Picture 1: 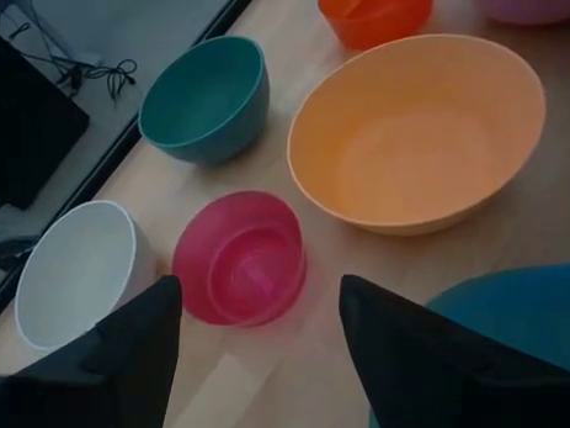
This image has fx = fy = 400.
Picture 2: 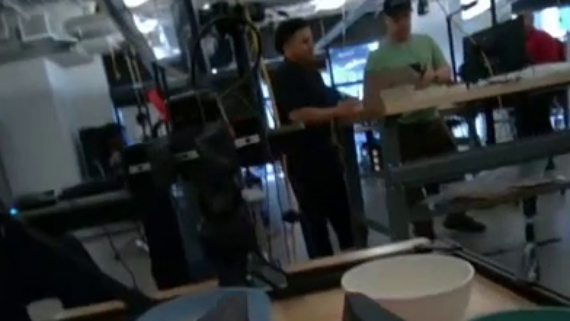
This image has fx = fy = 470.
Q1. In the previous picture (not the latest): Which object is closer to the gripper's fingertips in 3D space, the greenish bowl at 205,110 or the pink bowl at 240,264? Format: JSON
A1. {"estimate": "pink bowl"}

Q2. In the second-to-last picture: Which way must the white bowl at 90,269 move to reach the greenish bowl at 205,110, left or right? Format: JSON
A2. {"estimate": "right"}

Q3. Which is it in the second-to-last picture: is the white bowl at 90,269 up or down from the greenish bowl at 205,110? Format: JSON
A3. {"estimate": "down"}

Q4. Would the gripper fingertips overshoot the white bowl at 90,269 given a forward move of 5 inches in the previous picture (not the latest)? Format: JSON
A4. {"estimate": false}

